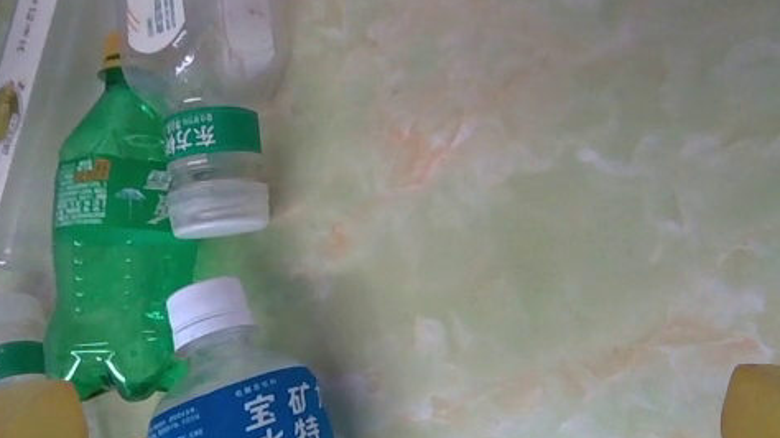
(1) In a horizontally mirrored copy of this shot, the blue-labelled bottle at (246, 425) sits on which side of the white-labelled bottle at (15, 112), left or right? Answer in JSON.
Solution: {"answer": "left"}
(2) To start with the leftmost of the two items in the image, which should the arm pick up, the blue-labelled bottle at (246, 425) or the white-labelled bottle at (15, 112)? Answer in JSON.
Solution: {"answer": "the white-labelled bottle"}
